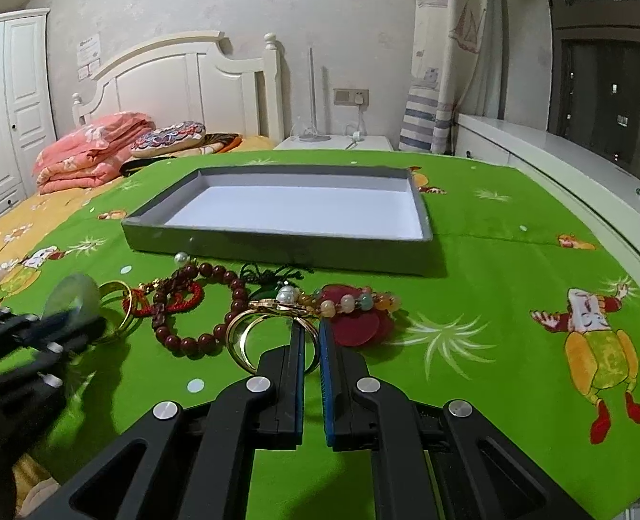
What's the distance from my viewpoint to the grey tray at column 277, row 255? Give it in centimeters.
=> The grey tray at column 277, row 255 sits about 23.3 cm away.
How far is the spot at column 263, row 284 from me, looking through this camera? Give it in centimeters.
=> Close to 21.8 cm.
Give me the range from the camera to the spot at column 184, row 177. Give it in centimeters.
=> It's about 35.2 cm away.
Guess how far the green tablecloth at column 497, row 370 is from the lens. Give it in centimeters.
=> It's roughly 14.6 cm from the lens.
need distance the green tablecloth at column 497, row 370 to the spot at column 106, row 98
Give it in centimeters.
=> Roughly 219.1 cm.
Distance of the grey tray at column 277, row 255 relative to the spot at column 448, row 70? Give it in centimeters.
=> Around 87.7 cm.
